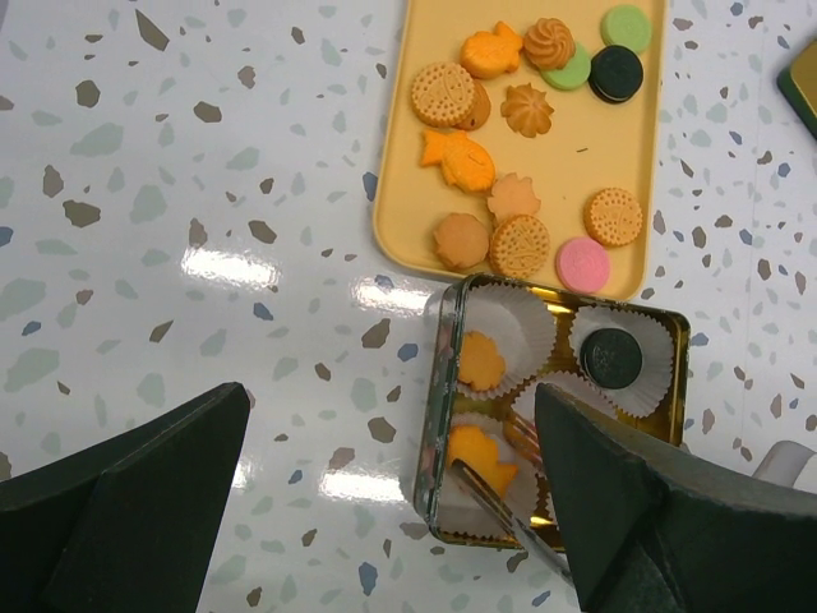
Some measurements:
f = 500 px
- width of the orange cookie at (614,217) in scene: 4.7 cm
